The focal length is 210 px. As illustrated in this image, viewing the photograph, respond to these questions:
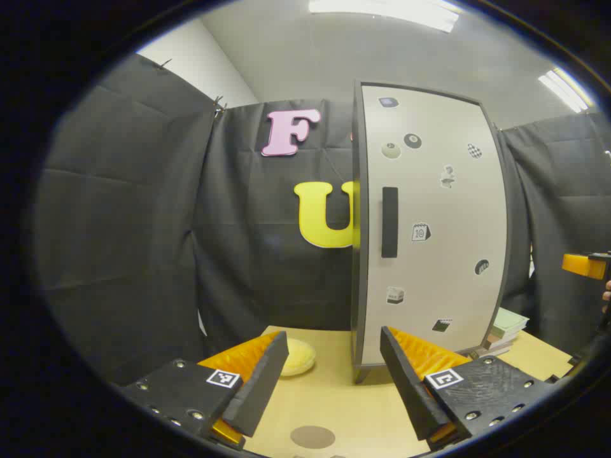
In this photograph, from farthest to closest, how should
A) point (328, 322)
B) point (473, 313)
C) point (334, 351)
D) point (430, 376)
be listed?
point (328, 322) > point (334, 351) > point (473, 313) > point (430, 376)

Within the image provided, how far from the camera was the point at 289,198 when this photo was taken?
90.1cm

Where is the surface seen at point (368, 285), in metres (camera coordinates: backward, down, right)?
(-0.397, 0.135, 0.131)

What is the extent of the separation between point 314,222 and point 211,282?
2.016 ft

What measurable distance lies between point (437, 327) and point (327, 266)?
541 millimetres

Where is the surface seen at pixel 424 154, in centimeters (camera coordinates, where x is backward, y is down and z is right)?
(-37.0, -19.2, 25.8)

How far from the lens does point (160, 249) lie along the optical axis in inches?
30.64

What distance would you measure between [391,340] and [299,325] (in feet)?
2.860

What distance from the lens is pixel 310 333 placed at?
2.726ft

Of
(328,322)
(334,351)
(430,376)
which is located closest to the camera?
(430,376)

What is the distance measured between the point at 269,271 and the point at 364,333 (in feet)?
1.895

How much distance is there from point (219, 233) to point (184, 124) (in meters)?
0.746

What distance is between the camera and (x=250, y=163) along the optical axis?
94.8cm

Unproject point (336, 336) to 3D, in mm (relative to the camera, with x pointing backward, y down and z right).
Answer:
(-796, 551, 124)

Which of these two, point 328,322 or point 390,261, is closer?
point 390,261

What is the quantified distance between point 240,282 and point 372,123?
2.918 ft

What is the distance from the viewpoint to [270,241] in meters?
0.887

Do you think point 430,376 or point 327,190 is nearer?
point 430,376

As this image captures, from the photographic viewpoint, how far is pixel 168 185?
0.823m

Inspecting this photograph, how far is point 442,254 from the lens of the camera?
0.365 meters

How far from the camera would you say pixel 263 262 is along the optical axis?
35.16 inches

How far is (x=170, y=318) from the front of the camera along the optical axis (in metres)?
0.759

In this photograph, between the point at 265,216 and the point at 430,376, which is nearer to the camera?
the point at 430,376
